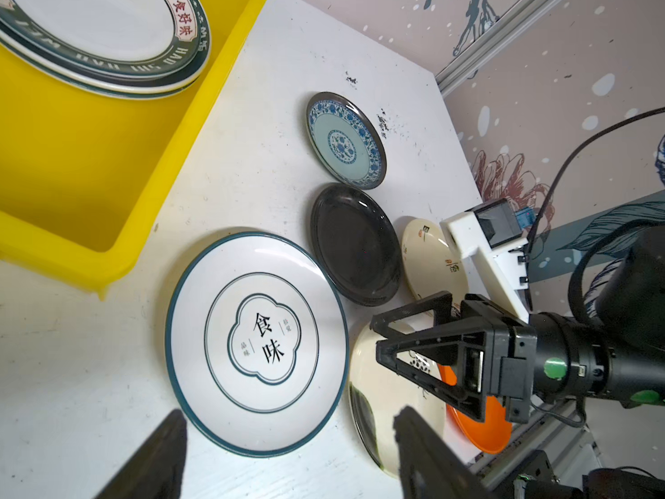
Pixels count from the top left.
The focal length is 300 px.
<question>Check: the yellow rectangular plastic bin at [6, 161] lies to the left of the end effector? Answer yes or no.</question>
<answer>Yes</answer>
<question>Determine the axial distance between the fingertips and the black plate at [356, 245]. Measure in centimetres. No need to be exact. Spell it out.</question>
<answer>Twenty-nine centimetres</answer>
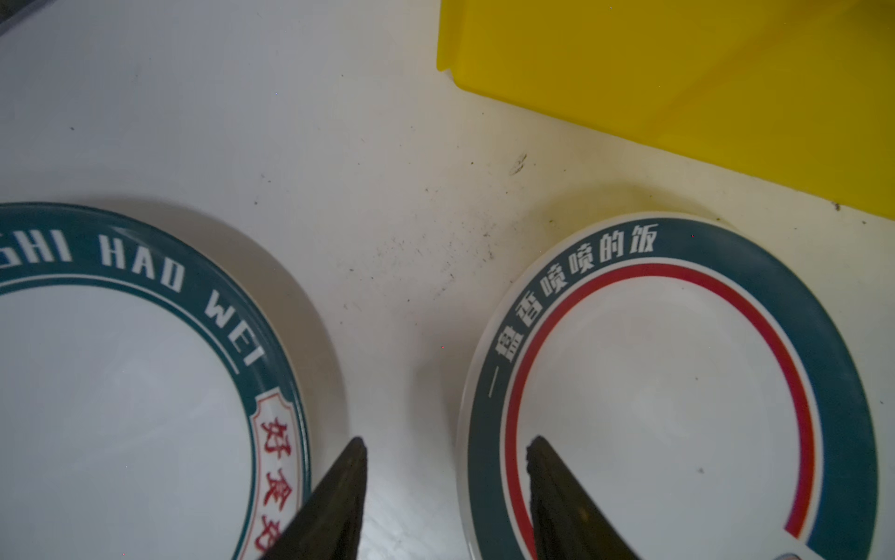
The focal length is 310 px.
<question>Check: the yellow plastic bin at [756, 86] lies to the left of the end effector? Answer yes or no.</question>
<answer>No</answer>
<question>Determine the axial distance between the fingertips and the yellow plastic bin. Measure in centimetres. No need to be exact. Spell it out.</question>
<answer>Seven centimetres</answer>
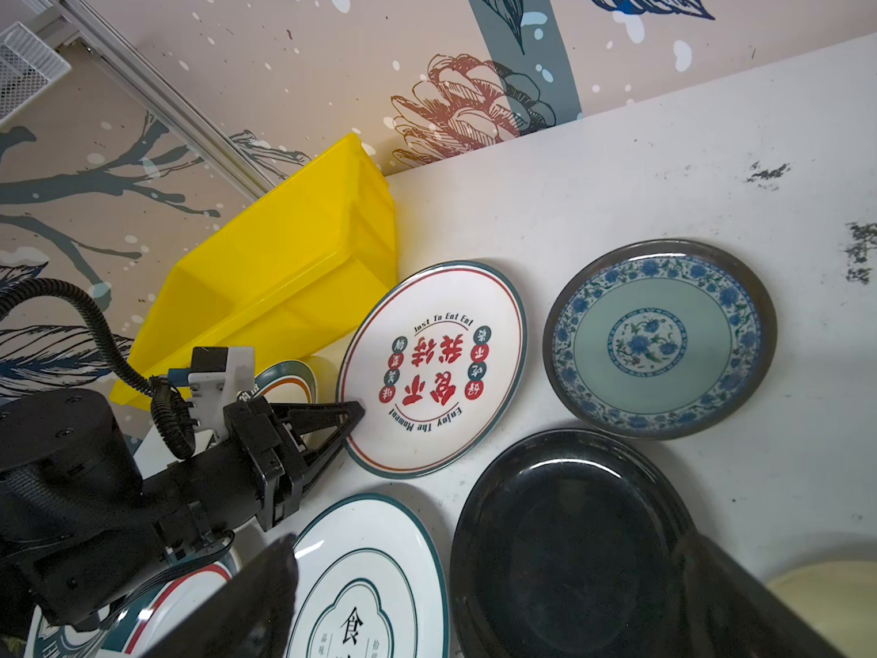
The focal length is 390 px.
<question>Check: the black plate at [565, 580] lies to the left of the end effector? Answer yes or no.</question>
<answer>No</answer>
<question>Determine the axial distance between the fingertips and the black plate at [565, 580]. Measure in centimetres. No need to be exact. Spell it out.</question>
<answer>Eight centimetres</answer>
